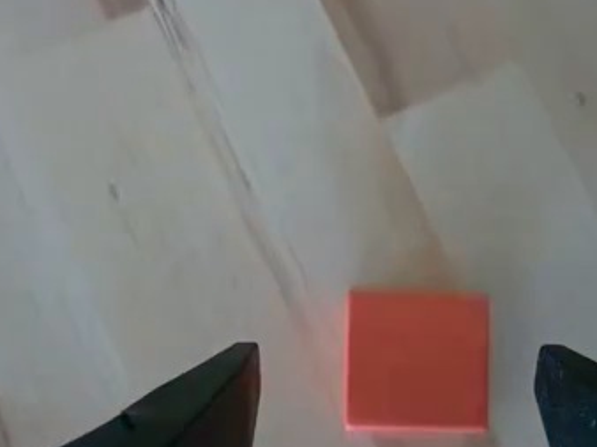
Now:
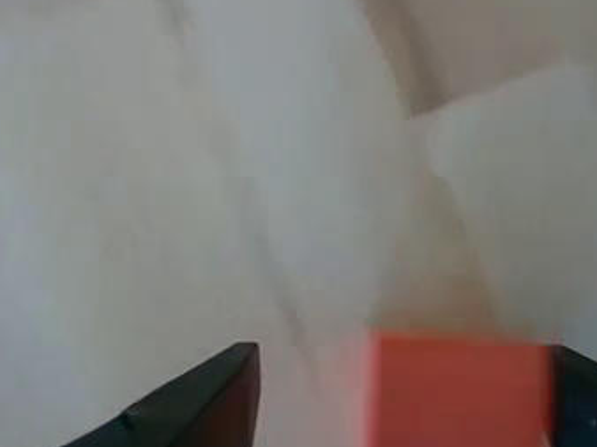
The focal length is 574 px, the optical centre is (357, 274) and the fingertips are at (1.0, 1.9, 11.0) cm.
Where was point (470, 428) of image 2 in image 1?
[427, 359]
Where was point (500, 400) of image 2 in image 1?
[450, 336]
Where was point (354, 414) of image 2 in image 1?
[336, 361]
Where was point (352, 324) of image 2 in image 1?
[331, 285]
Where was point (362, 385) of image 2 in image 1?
[342, 337]
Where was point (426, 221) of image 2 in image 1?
[392, 201]
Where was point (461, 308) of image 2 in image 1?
[420, 266]
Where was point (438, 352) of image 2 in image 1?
[398, 300]
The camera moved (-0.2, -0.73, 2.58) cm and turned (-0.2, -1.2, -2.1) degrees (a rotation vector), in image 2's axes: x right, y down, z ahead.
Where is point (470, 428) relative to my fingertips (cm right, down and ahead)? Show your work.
Same point in image 1: (427, 359)
Lens distortion: small
Corrected for the turn = (427, 359) rotated by (0.2, 1.2, 2.1) degrees = (436, 360)
Shift in y = 360 − 428 = -68 px
Pixels from centre = 360 − 274 = 86 px
Depth = (focal length × move down − pixels from centre × move ahead) ÷ shift = (574 × (-0.73) − 86 × 2.58) ÷ (-68) = (-419.02 − 221.88) ÷ (-68) = -640.9 ÷ (-68) = 9.4 cm
Right of the camera = (x − centre x) × depth ÷ focal length = (470 − 357) × 9.4 ÷ 574 = 1.9 cm
Down from the camera = (y − centre y) × depth ÷ focal length = (428 − 274) × 9.4 ÷ 574 = 2.5 cm
Offset = (right, down, depth) − fingertips = (1.9, 2.5, 9.4) − (1.0, 1.9, 11.0) = (0.9, 0.6, -1.6) cm
Between the fingers? yes
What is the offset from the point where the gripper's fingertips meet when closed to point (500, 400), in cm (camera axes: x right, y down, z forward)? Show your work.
Same point in image 1: (450, 336)
Lens distortion: small
Corrected for the turn = (450, 336) rotated by (0.2, 1.2, 2.1) degrees = (460, 338)
Shift in y = 338 − 400 = -62 px
Pixels from centre = 338 − 274 = 64 px
Depth = (focal length × move down − pixels from centre × move ahead) ÷ shift = (574 × (-0.73) − 64 × 2.58) ÷ (-62) = (-419.02 − 165.12) ÷ (-62) = -584.14 ÷ (-62) = 9.4 cm
Right of the camera = (x − centre x) × depth ÷ focal length = (500 − 357) × 9.4 ÷ 574 = 2.3 cm
Down from the camera = (y − centre y) × depth ÷ focal length = (400 − 274) × 9.4 ÷ 574 = 2.1 cm
Offset = (right, down, depth) − fingertips = (2.3, 2.1, 9.4) − (1.0, 1.9, 11.0) = (1.3, 0.2, -1.6) cm
Between the fingers? yes
